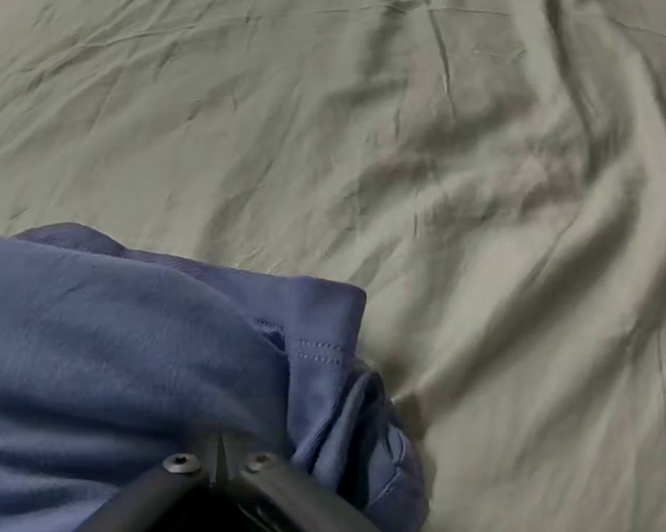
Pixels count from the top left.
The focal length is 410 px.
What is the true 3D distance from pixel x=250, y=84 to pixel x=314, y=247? ~10.9 cm
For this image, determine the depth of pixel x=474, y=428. ~11.3 cm
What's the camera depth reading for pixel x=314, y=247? ~14.7 cm
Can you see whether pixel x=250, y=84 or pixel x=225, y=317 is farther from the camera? Pixel x=250, y=84
